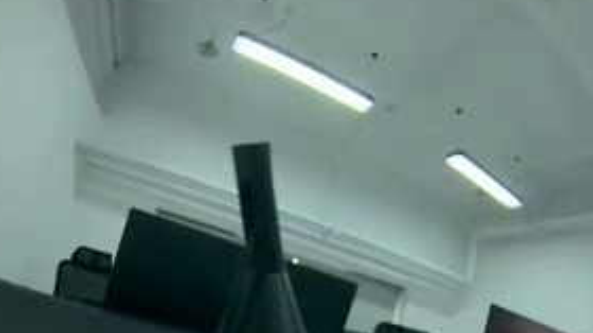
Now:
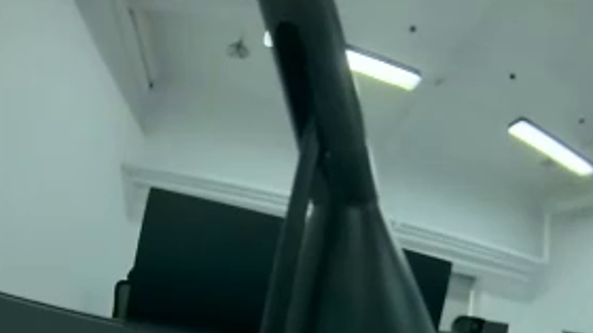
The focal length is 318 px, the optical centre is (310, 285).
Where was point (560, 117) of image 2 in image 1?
[496, 154]
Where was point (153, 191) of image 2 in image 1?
[131, 208]
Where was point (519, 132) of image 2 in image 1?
[456, 163]
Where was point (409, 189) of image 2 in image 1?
[352, 204]
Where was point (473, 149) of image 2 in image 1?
[414, 171]
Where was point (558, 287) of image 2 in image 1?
[477, 304]
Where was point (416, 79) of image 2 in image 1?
[368, 104]
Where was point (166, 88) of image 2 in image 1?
[130, 69]
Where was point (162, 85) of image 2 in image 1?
[126, 66]
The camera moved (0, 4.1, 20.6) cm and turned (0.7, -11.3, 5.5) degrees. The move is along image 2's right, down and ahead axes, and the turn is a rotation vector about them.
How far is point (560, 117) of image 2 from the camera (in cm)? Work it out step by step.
Same point in image 1: (496, 154)
Lens distortion: too large to triangulate
Depth by eye ≈ 273.6 cm
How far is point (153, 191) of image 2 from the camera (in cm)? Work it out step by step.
Same point in image 1: (131, 208)
Lens distortion: too large to triangulate
Depth by eye ≈ 49.9 cm
